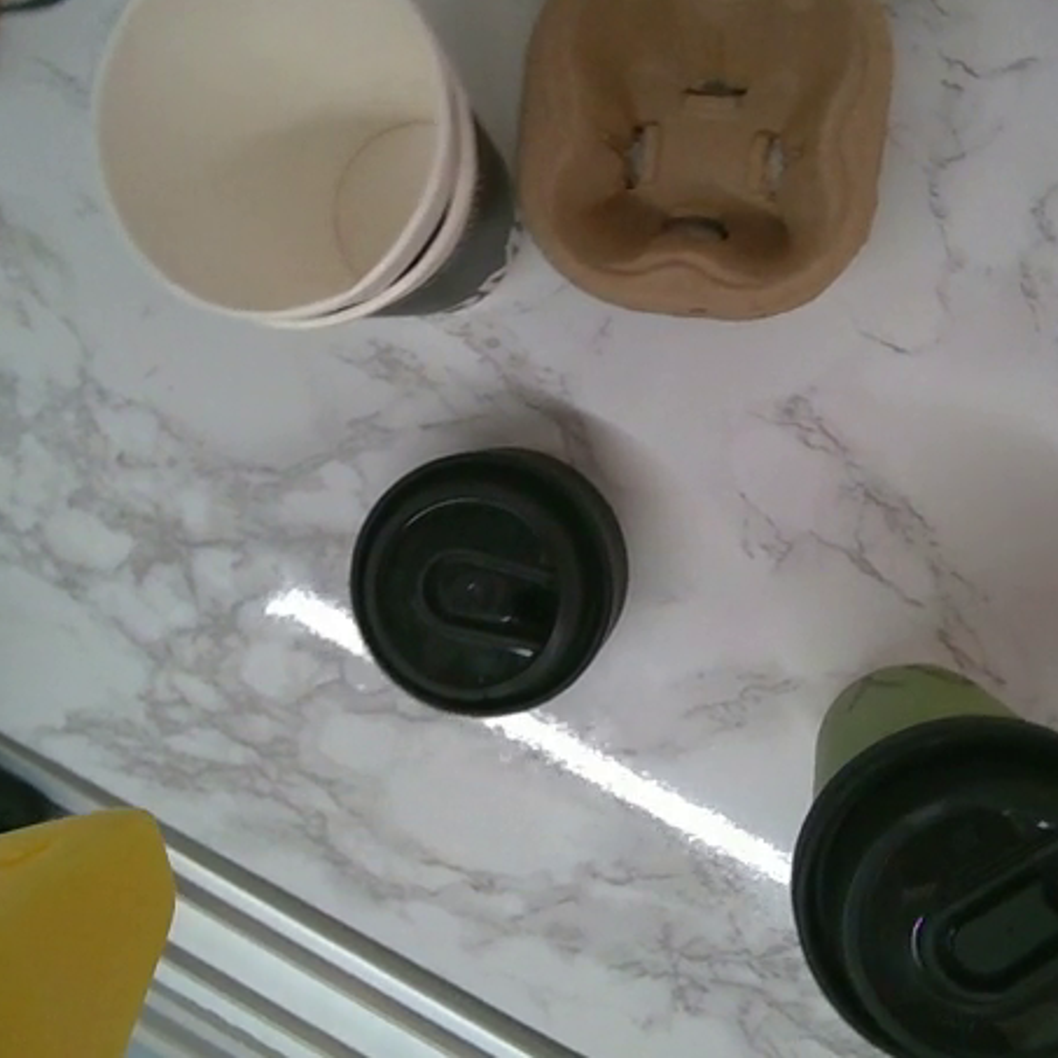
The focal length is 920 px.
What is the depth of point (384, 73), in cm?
25.3
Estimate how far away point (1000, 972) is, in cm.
20.7
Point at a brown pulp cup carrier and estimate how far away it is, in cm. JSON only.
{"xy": [706, 136], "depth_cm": 30.5}
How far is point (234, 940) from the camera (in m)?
0.377
